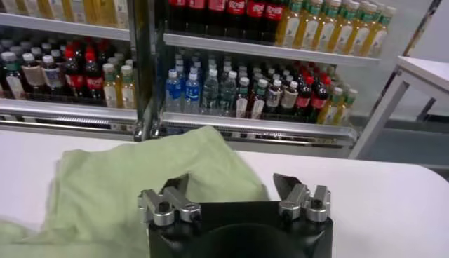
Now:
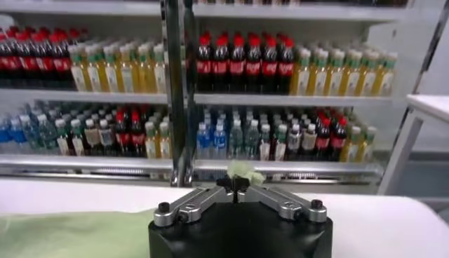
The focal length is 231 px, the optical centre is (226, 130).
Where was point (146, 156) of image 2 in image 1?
[105, 104]
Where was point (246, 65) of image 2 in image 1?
[229, 2]
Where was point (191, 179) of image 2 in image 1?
[158, 133]
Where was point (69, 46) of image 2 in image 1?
out of view
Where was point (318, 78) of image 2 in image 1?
[308, 27]
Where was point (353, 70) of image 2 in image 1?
[346, 23]
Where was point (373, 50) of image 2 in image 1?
[371, 2]
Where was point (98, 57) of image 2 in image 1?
out of view
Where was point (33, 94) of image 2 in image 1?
out of view
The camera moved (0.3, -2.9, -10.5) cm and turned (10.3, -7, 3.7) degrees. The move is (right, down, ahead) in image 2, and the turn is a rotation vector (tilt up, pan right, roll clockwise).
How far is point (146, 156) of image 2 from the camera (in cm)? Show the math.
Same point in image 1: (105, 104)
Lens distortion: small
Corrected for the turn = (105, 104) rotated by (-10.3, 7, -3.7) degrees = (139, 153)
Disparity in x = 139 - 146 = -7 px, too small to triangulate
Depth ≈ 116.0 cm
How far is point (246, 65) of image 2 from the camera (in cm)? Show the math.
Same point in image 1: (229, 2)
Lens distortion: small
Corrected for the turn = (229, 2) rotated by (-10.3, 7, -3.7) degrees = (250, 50)
Disparity in y = 50 - 65 = -15 px
Pixels from centre = 50 - 130 = -80 px
Depth = (focal length · move down - pixels from centre · move ahead) / disparity = (231 · (-2.9) - (-80) · (-10.5)) / (-15) = (-669.9 - 840) / (-15) = -1509.9 / (-15) = 100.7 cm
